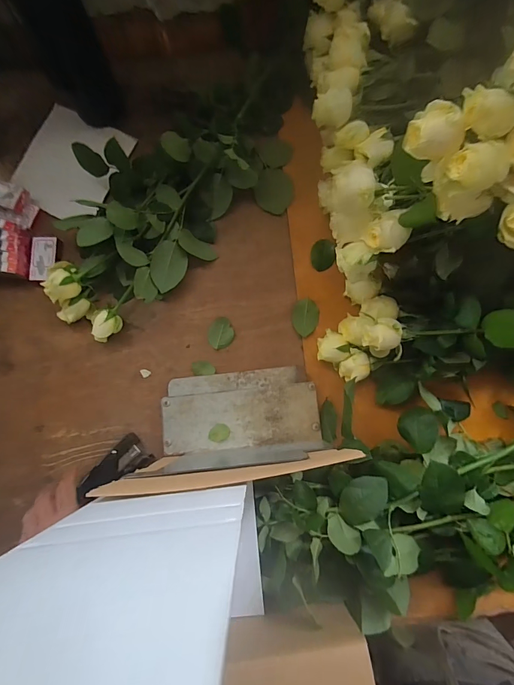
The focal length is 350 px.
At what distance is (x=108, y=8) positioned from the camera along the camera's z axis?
54.2 cm

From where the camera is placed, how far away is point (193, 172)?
53.1cm

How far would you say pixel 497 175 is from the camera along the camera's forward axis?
271mm

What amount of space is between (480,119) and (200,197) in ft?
1.256

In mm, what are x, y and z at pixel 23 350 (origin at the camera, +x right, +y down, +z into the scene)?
(-358, 12, 536)

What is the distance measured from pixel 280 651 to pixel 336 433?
0.235m

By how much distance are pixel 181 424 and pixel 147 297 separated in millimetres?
184

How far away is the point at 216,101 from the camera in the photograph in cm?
53.9

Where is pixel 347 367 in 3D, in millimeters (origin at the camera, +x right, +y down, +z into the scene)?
(126, 35, 487)

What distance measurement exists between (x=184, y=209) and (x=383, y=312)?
0.326m

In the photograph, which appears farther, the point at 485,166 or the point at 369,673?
the point at 369,673

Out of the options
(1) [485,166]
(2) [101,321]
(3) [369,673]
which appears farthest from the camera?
(2) [101,321]

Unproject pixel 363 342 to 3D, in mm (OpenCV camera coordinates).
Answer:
(143, 0, 471)

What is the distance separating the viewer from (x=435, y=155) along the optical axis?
0.285 metres

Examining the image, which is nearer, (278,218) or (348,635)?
(348,635)

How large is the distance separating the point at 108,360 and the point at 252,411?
234 millimetres

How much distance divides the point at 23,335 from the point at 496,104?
2.059ft

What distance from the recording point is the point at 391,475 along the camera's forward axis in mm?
417

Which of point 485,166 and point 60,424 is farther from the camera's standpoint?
point 60,424

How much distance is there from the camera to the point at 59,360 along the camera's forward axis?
20.86 inches

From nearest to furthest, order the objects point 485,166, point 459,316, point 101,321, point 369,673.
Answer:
point 485,166 → point 369,673 → point 459,316 → point 101,321

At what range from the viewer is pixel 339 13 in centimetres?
46.7

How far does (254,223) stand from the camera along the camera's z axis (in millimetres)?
556
